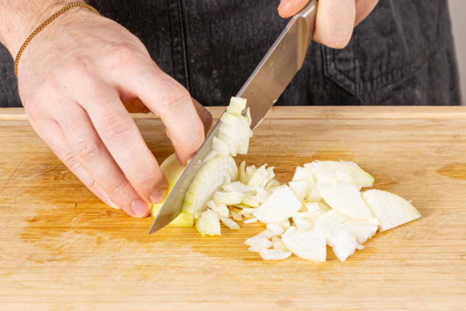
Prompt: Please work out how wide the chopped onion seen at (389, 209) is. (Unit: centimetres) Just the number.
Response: 3.2

